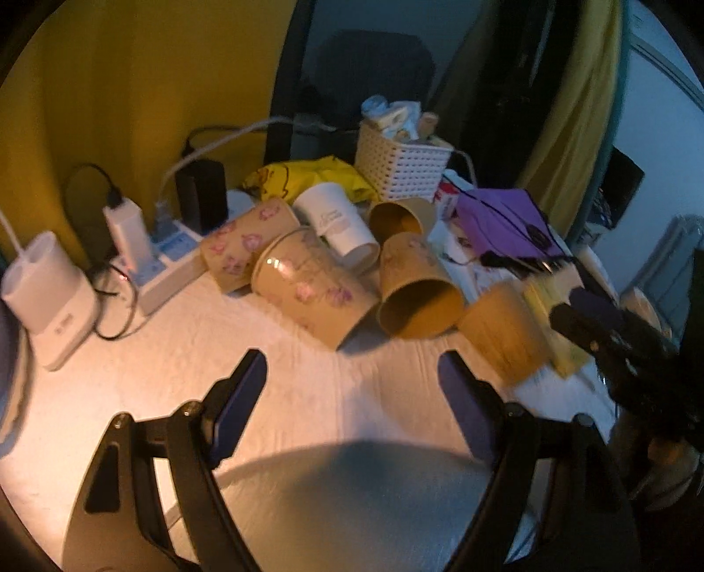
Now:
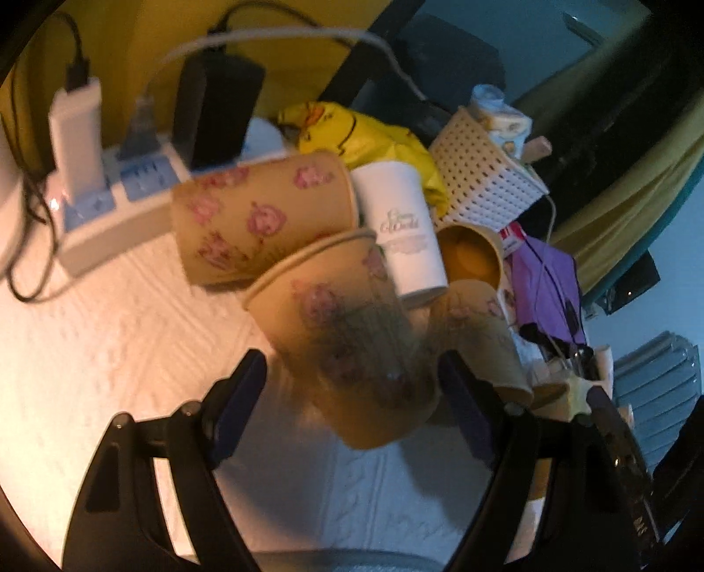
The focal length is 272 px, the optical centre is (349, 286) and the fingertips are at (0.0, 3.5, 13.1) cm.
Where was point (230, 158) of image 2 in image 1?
[223, 221]
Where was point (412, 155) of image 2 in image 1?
[334, 173]
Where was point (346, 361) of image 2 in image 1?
[306, 289]
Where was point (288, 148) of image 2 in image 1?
[255, 202]
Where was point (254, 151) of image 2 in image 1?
[236, 211]
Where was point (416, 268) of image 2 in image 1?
[348, 238]
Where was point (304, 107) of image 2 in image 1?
[256, 173]
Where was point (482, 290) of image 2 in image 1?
[404, 236]
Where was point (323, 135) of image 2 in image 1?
[272, 186]
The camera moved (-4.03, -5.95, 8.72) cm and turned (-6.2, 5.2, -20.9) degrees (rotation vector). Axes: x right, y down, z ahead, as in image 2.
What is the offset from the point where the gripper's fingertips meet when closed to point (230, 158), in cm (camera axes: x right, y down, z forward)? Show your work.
In image 1: (223, 221)
Lens distortion: too large to triangulate
Depth: about 14.6 cm
Right of the camera: about -7.5 cm
Down from the camera: about -8.1 cm
Offset = (right, down, depth) - fingertips = (-7.5, -8.1, 14.6) - (0.0, 3.5, 13.1) = (-7.5, -11.6, 1.5) cm
Would the fingertips close on that exact spot? no
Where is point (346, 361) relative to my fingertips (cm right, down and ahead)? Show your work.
In image 1: (306, 289)
Lens distortion: small
Without the rotation = (306, 289) rotated by (6.2, -5.2, 20.9) degrees = (288, 239)
Disparity in y = 239 - 361 = -122 px
Pixels from centre = 239 - 286 = -47 px
Depth = (focal length * move down - pixels from centre * move ahead) / disparity = (272 * (-5.95) - (-47) * 8.72) / (-122) = (-1618.4 - (-409.84)) / (-122) = -1208.56 / (-122) = 9.9 cm
Right of the camera = (x - centre x) * depth / focal length = (346 - 349) * 9.9 / 272 = -0.1 cm
Down from the camera = (y - centre y) * depth / focal length = (361 - 286) * 9.9 / 272 = 2.7 cm
Offset = (right, down, depth) - fingertips = (-0.1, 2.7, 9.9) - (0.0, 3.5, 13.1) = (-0.1, -0.8, -3.2) cm
Would the fingertips close on that exact spot? maybe
